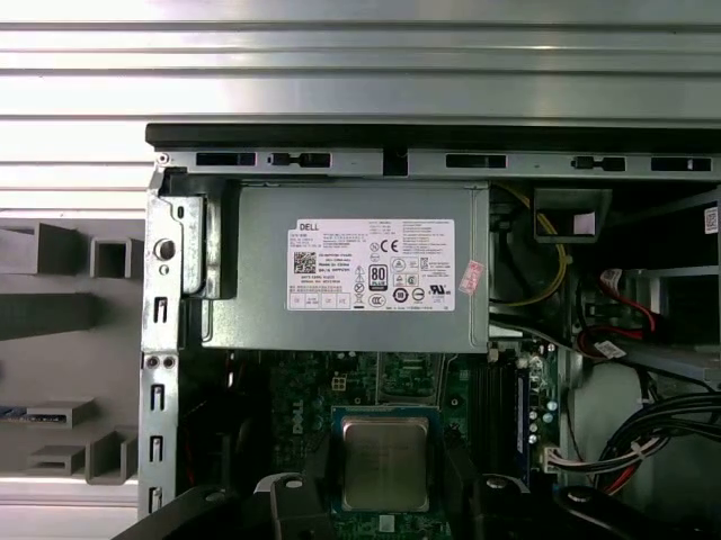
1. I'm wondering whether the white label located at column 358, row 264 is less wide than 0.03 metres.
No.
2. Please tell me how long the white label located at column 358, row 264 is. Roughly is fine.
0.08 metres.
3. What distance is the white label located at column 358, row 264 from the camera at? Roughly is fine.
0.21 metres.
